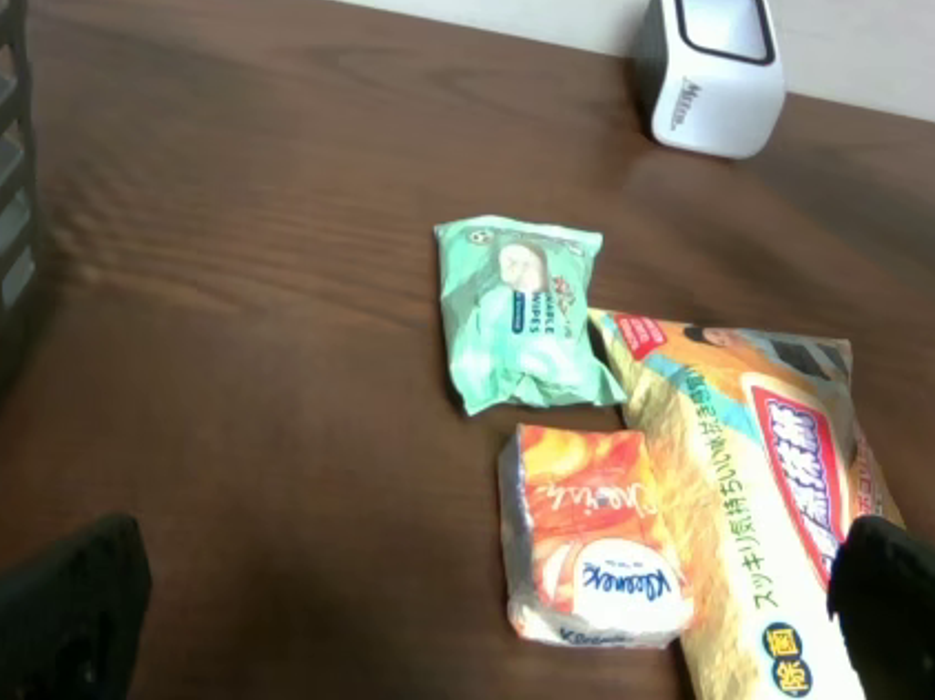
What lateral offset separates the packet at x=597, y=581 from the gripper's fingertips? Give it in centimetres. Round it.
Right by 4 cm.
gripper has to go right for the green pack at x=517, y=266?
Yes.
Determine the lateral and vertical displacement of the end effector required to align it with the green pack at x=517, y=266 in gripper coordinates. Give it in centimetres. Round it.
Right by 1 cm, then down by 5 cm.
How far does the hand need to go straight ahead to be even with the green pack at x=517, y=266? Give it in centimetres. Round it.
22 cm.
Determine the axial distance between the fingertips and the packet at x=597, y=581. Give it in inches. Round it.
4 in.
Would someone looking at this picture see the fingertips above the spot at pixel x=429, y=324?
No.
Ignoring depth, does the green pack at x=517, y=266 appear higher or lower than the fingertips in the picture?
Higher.
